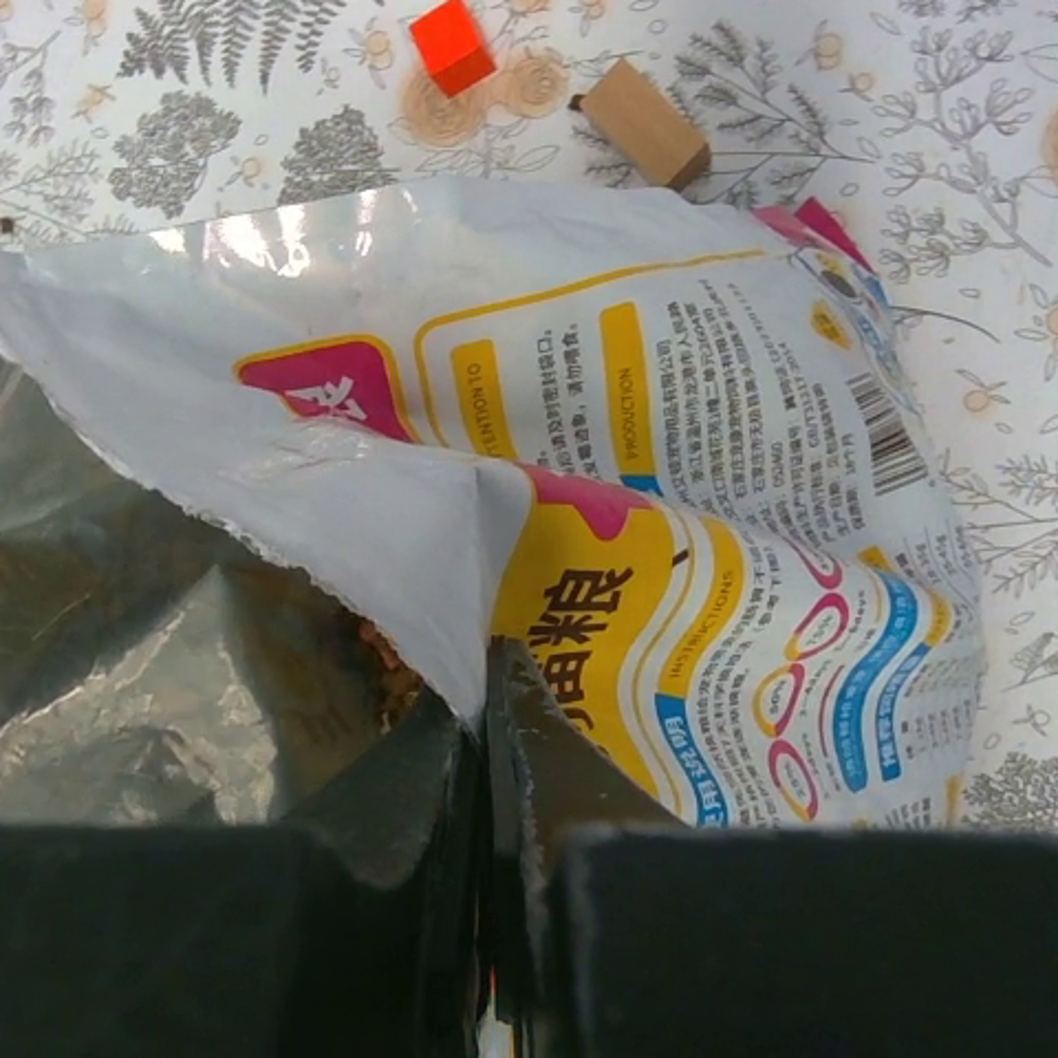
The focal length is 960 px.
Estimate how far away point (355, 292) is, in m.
0.18
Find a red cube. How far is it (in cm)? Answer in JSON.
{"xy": [448, 45], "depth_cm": 39.3}
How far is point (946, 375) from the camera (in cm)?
37.2
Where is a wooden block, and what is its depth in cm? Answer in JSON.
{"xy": [642, 120], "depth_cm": 37.4}
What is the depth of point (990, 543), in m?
0.37
